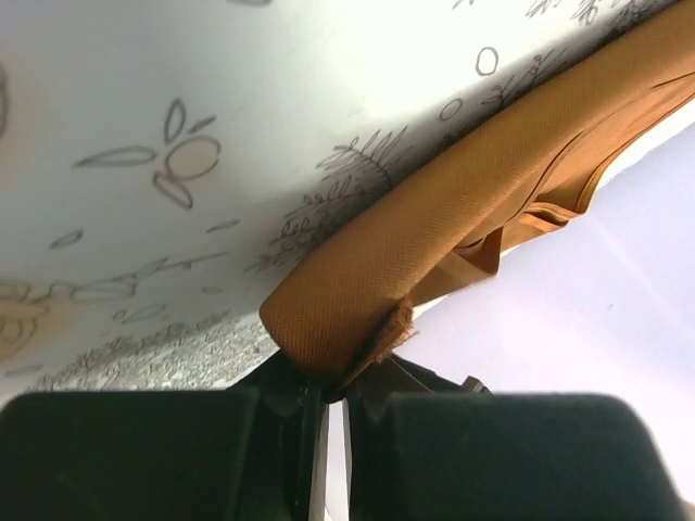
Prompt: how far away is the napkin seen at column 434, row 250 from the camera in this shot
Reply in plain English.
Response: The napkin seen at column 434, row 250 is at a depth of 88 mm.

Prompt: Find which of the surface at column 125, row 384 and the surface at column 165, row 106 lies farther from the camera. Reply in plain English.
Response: Between the surface at column 125, row 384 and the surface at column 165, row 106, the object deeper in the scene is the surface at column 125, row 384.

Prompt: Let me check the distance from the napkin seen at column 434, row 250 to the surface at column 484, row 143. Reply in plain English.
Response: The 3D distance between the napkin seen at column 434, row 250 and the surface at column 484, row 143 comes to 26 mm.

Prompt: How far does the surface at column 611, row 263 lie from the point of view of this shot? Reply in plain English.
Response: From the lens, the surface at column 611, row 263 is about 632 mm away.

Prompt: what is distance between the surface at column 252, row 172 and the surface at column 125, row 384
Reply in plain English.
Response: The Euclidean distance from the surface at column 252, row 172 to the surface at column 125, row 384 measures 85 mm.

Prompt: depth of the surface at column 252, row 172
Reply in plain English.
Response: The scene depth at the surface at column 252, row 172 is 64 mm.

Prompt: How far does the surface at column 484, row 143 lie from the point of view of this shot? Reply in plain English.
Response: The surface at column 484, row 143 appears at a camera distance of 91 mm.

